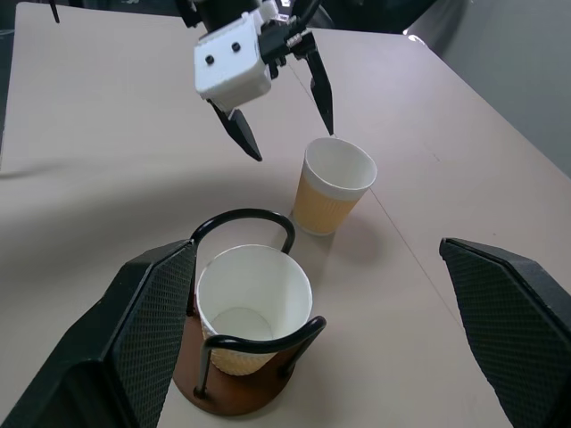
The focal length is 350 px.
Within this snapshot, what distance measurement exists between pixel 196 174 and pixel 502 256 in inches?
14.28

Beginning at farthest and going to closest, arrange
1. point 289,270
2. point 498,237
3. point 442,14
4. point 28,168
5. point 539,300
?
point 442,14
point 498,237
point 28,168
point 289,270
point 539,300

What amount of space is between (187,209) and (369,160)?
0.640 feet

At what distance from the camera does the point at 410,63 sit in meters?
0.77

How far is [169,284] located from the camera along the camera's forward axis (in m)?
0.08

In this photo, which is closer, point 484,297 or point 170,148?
point 484,297

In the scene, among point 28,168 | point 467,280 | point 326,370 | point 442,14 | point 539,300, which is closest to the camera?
point 539,300

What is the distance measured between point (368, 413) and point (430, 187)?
32.5 cm

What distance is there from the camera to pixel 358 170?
368 millimetres

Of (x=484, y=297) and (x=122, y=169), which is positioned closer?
(x=484, y=297)

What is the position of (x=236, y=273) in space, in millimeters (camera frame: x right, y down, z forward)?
(-32, 44, 262)

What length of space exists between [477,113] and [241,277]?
65.8 centimetres

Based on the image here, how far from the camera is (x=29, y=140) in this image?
1.253 feet

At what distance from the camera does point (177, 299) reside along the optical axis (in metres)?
0.09

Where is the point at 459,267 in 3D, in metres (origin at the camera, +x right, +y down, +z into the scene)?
(0.048, 0.015, 0.094)

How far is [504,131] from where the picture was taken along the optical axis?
2.230ft

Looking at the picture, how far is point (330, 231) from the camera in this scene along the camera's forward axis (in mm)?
381

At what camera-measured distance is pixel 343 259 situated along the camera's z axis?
38.1 centimetres

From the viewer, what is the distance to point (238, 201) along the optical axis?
1.300 feet

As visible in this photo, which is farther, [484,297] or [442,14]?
[442,14]

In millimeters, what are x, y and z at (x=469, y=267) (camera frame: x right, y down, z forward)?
(48, 14, 89)

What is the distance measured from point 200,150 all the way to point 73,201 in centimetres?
15.2

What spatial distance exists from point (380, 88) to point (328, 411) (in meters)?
0.56
